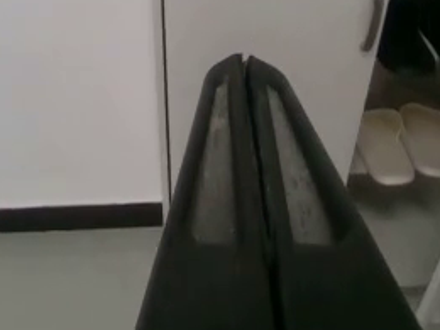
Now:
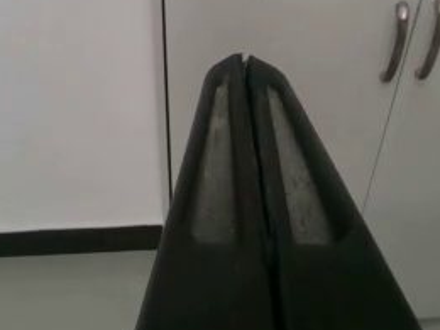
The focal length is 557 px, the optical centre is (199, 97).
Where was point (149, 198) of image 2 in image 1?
[148, 173]
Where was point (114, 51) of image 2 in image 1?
[117, 32]
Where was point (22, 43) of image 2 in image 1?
[31, 23]
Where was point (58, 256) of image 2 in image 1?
[63, 231]
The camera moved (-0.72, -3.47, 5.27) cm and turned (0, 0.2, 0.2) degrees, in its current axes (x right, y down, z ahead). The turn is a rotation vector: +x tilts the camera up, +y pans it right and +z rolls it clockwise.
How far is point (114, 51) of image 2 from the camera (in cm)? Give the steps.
In image 1: (117, 32)
Lens distortion: small
With the camera's turn undone = (117, 32) rotated by (0, -0.2, -0.2) degrees = (115, 32)
Shift in y = 32 - 51 = -19 px
Pixels from centre = 32 - 97 = -65 px
Depth = (focal length · move down - pixels from centre · move ahead) / shift = (557 · (-3.47) - (-65) · 5.27) / (-19) = (-1932.79 - (-342.55)) / (-19) = -1590.24 / (-19) = 83.7 cm
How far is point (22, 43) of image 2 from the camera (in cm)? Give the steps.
In image 1: (31, 23)
Lens distortion: small
With the camera's turn undone = (31, 23) rotated by (0, -0.2, -0.2) degrees = (29, 24)
Shift in y = 24 - 43 = -19 px
Pixels from centre = 24 - 97 = -73 px
Depth = (focal length · move down - pixels from centre · move ahead) / shift = (557 · (-3.47) - (-73) · 5.27) / (-19) = (-1932.79 - (-384.71)) / (-19) = -1548.08 / (-19) = 81.5 cm
